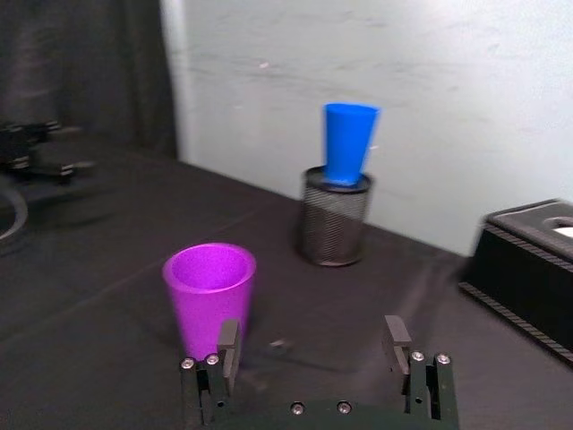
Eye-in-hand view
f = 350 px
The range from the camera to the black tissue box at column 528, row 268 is 0.32 meters.
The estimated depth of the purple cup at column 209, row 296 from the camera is 0.24 meters.
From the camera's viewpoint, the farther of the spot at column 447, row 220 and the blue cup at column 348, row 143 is the spot at column 447, row 220.
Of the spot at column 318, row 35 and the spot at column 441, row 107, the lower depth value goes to the spot at column 441, row 107.
